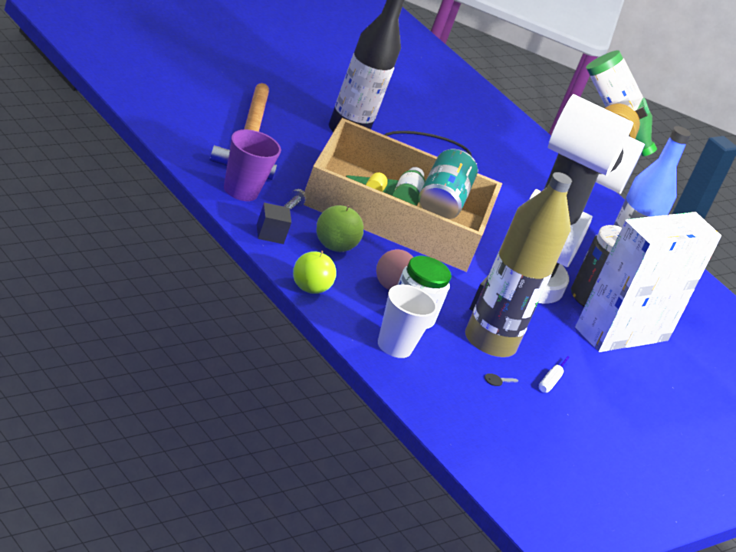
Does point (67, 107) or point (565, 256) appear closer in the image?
point (565, 256)

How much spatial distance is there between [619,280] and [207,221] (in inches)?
26.28

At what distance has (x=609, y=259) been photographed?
9.880 feet

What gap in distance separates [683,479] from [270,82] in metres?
1.122

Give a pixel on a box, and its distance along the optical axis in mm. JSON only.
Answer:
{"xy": [647, 280], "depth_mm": 2998}

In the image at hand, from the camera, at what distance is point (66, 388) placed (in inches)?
142.07

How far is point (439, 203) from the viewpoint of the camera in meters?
3.100

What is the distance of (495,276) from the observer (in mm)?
2892

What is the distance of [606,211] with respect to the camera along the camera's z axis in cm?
346.1

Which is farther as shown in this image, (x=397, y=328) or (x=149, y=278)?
(x=149, y=278)

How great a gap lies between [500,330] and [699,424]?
35.6 centimetres

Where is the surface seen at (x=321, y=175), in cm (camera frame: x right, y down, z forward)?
(-7.7, -16.6, 310.1)

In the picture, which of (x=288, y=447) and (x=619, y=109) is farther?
(x=288, y=447)

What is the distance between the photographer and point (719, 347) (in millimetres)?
3186

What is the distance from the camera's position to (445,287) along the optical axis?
2.903m

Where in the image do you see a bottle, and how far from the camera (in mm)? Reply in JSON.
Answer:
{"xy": [410, 185], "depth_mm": 3117}

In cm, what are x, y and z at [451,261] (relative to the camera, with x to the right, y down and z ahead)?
(13.8, -2.4, 312.3)

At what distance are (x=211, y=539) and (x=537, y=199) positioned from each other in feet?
3.196

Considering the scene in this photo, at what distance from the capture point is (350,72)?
3.319m
